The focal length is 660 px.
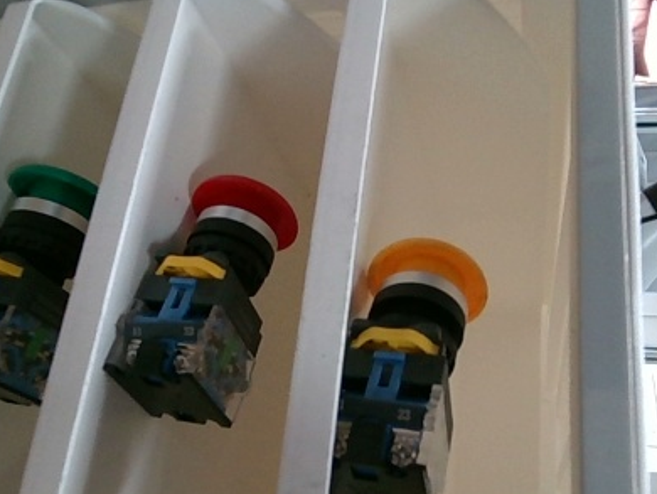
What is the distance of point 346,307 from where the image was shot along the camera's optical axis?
5.93 inches

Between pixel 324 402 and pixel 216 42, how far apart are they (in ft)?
0.486

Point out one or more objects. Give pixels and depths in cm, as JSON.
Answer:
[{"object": "button", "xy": [403, 381], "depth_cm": 15.5}]

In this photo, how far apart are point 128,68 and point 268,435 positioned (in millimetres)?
153

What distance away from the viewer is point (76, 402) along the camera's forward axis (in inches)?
6.50

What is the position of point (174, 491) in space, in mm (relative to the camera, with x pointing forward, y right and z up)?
(198, -48, -76)

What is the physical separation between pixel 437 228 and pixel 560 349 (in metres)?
0.114

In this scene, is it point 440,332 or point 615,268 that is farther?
point 440,332

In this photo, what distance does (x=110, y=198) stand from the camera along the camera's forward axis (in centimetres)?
19.0

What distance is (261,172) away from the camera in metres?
0.265

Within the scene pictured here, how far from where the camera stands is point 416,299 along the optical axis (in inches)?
7.02

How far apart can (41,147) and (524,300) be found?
0.670ft

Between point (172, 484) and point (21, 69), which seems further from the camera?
point (21, 69)

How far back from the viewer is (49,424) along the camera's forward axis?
0.537 feet

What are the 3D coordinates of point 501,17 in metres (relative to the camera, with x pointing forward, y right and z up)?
(0.220, 0.057, 0.075)

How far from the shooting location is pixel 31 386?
0.203 metres

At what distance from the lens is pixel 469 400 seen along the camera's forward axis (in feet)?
0.902

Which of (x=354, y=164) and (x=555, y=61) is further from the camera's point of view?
(x=555, y=61)
